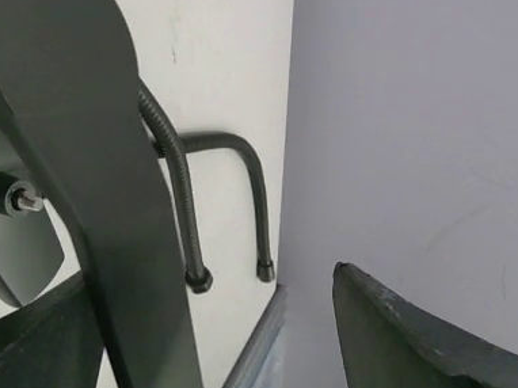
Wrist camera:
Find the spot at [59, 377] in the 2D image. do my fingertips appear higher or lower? Higher.
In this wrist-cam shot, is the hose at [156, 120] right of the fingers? No.
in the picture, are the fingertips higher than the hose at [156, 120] No.
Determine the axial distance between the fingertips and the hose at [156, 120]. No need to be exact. 17cm.
